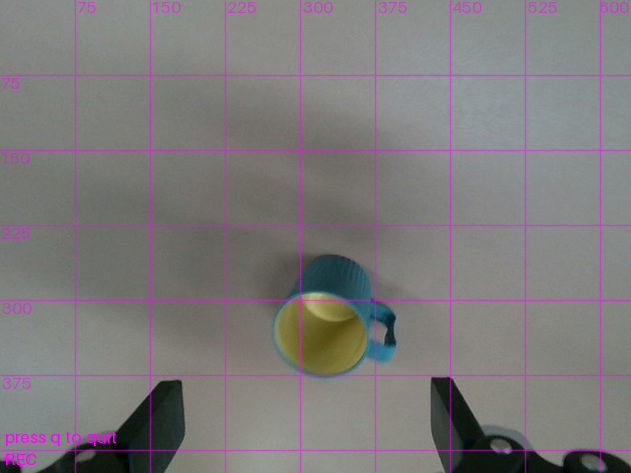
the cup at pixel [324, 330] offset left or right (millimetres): right 2
